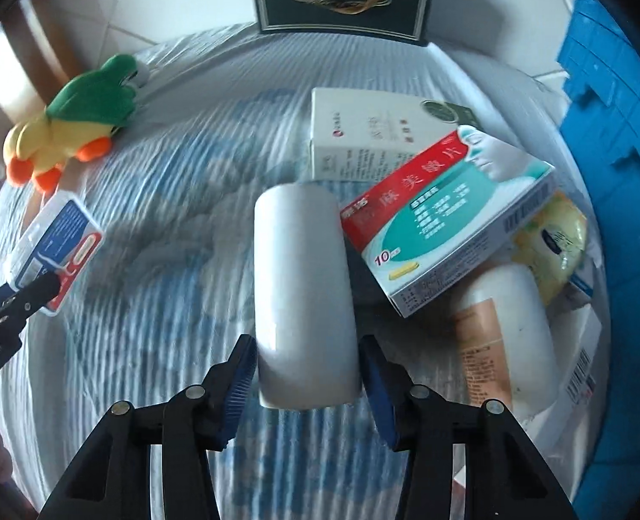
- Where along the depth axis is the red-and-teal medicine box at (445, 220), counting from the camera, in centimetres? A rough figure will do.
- Around 10 cm.
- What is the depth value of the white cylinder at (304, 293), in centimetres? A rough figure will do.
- I'd estimate 10 cm.
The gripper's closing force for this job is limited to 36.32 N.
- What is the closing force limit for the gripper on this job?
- The closing force limit is 36.32 N.
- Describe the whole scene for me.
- A black two-fingered gripper reaches in from the bottom toward a smooth white cylinder. Medicine-style boxes and a white bottle are piled to the right, and a colourful plush toy lies at the upper left. Everything rests on a blue and white striped surface, with something bright blue along the right edge.
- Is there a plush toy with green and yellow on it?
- Yes, a green and yellow plush toy is at the upper left.
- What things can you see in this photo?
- There is a plush toy, a white cylinder, several boxes and packages, a white bottle with an orange label, and a black gripper on a blue and white striped surface.
